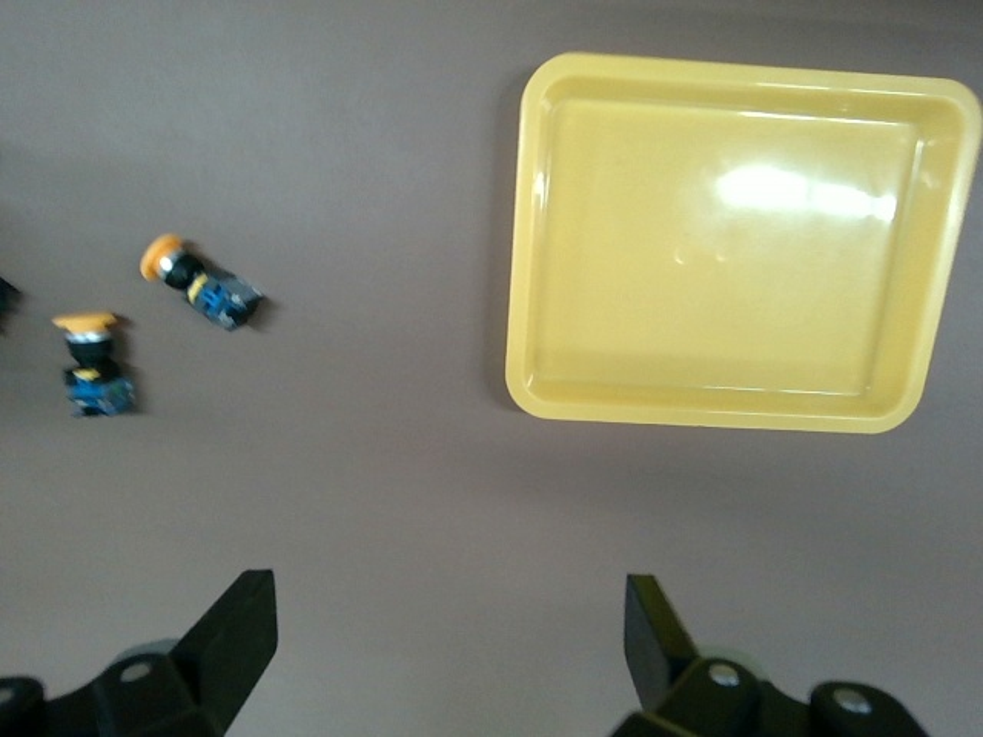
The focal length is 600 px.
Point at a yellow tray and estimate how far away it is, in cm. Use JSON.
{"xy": [739, 231], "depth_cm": 46.3}
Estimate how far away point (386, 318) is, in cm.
47.6
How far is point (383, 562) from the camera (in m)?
0.523
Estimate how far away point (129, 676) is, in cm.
10.3
